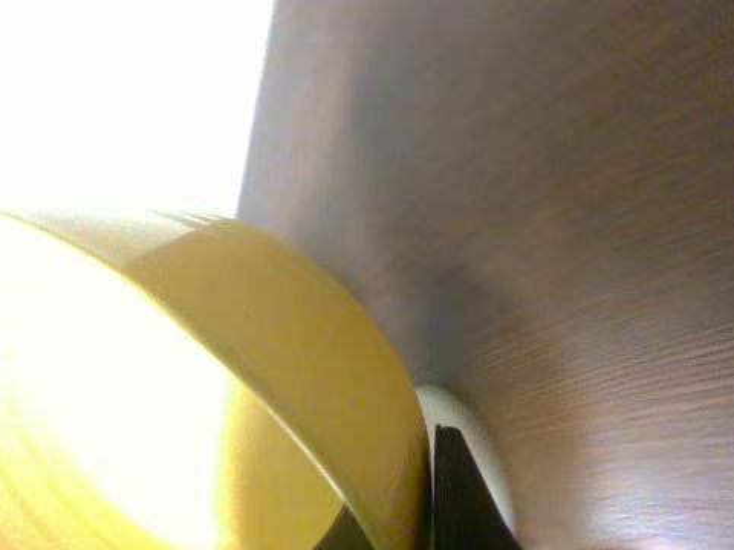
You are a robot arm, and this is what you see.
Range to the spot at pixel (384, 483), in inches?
About 2.7 inches from the camera.
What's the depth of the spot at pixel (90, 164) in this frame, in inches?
20.8 inches from the camera.
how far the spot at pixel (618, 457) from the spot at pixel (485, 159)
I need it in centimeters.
11.4 centimeters
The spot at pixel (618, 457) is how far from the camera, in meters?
Approximately 0.154 meters.
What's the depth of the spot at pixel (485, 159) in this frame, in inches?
Roughly 7.3 inches from the viewpoint.
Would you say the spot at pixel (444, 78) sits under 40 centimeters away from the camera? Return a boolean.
True
